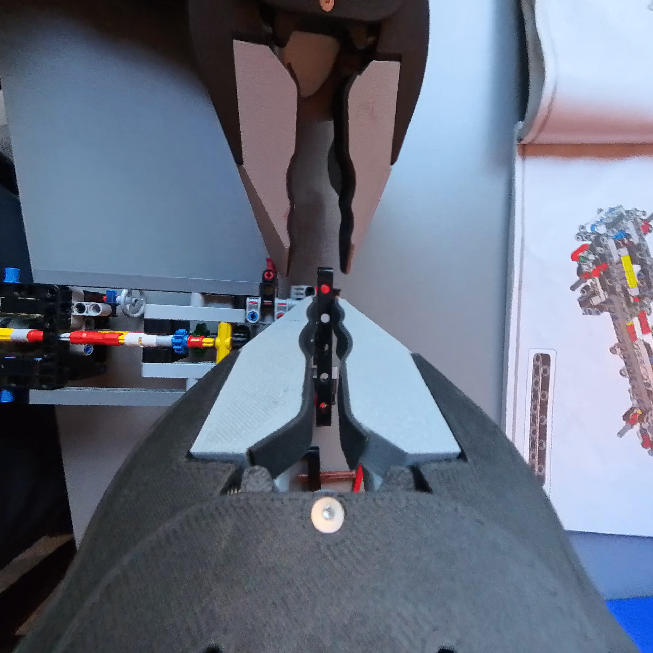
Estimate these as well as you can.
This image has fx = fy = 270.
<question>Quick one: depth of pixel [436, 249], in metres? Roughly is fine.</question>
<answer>Measured from the camera, pixel [436, 249] is 0.19 metres away.</answer>
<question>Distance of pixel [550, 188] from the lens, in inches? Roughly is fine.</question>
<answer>Pixel [550, 188] sits 7 inches from the camera.</answer>
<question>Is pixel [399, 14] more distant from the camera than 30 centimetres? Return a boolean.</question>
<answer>False</answer>
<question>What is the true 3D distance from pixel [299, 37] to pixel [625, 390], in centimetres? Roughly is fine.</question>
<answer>Measured in 3D, the distance from pixel [299, 37] to pixel [625, 390] is 28 centimetres.</answer>
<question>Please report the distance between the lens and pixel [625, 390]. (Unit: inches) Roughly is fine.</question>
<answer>From the lens, pixel [625, 390] is about 7 inches away.</answer>
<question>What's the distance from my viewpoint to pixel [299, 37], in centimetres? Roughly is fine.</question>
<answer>Looking through the camera, pixel [299, 37] is about 13 centimetres away.</answer>
